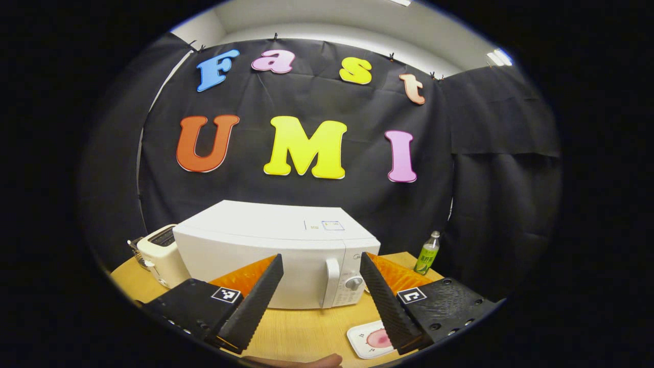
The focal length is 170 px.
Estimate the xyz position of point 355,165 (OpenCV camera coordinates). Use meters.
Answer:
(0.131, -0.102, 0.689)

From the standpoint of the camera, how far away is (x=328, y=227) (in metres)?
0.35

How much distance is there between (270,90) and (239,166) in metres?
0.41

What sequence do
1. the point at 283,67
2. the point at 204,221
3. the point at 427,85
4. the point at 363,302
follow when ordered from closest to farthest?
1. the point at 204,221
2. the point at 363,302
3. the point at 283,67
4. the point at 427,85

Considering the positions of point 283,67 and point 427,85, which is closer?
point 283,67

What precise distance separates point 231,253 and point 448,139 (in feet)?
3.83

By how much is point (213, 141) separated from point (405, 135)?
0.89 m

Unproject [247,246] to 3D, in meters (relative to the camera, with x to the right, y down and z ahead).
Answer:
(-0.122, 0.108, 0.220)

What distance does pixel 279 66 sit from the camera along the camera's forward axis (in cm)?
57.5

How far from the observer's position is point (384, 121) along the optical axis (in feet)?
2.31

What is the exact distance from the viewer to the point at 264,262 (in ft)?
0.41

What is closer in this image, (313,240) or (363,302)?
(313,240)

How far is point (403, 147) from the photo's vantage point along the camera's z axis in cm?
71.6

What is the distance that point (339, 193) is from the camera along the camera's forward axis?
67.9 centimetres

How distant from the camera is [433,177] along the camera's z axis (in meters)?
0.76

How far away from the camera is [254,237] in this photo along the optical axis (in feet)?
0.82

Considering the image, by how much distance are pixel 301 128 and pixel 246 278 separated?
650 mm
